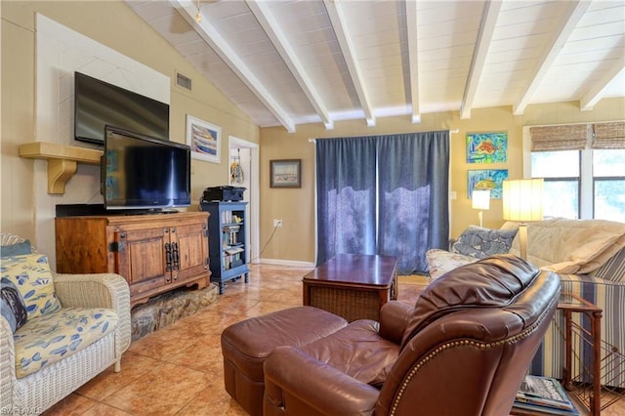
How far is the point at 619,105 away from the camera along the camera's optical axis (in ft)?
12.7

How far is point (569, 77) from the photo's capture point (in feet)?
11.7

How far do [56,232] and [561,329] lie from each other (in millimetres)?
3545

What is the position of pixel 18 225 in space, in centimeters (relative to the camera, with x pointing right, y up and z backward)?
(-213, -12, -221)

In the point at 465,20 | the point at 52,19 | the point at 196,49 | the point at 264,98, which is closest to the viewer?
the point at 52,19

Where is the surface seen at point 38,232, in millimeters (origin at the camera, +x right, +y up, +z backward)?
(-2074, -189, -2318)

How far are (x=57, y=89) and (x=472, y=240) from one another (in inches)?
162

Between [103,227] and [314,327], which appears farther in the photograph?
[103,227]

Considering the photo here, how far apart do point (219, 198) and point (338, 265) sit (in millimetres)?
1782

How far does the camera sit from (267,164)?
5348mm

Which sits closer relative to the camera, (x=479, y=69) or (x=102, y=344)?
(x=102, y=344)

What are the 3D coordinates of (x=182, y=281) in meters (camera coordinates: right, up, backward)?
(-1.25, -0.71, -2.95)

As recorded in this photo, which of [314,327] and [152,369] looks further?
[152,369]

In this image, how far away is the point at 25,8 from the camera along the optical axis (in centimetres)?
221

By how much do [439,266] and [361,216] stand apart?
2.03 m

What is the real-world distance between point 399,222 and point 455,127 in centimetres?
158

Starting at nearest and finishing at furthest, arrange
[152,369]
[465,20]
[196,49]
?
[152,369] → [465,20] → [196,49]

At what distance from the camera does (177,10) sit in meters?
2.98

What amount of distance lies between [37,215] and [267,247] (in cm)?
336

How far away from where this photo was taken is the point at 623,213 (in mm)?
3879

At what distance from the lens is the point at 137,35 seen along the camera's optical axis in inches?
121

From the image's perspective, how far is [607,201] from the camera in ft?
13.0

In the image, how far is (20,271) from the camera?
1810 mm
